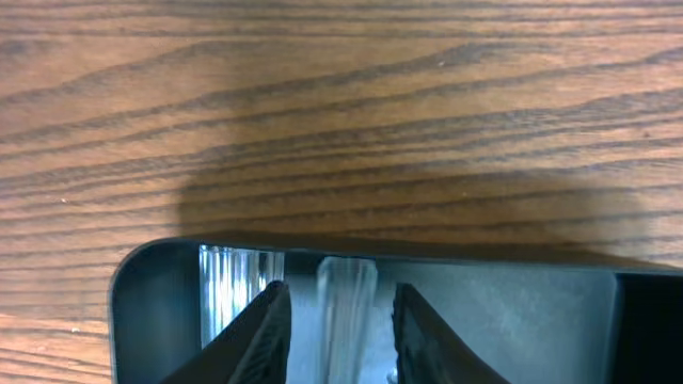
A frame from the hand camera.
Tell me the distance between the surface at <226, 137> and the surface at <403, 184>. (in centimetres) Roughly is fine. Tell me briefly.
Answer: approx 8 centimetres
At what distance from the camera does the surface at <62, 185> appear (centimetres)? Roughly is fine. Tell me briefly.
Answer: Its depth is about 15 centimetres.
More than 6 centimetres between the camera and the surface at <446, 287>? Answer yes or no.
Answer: yes
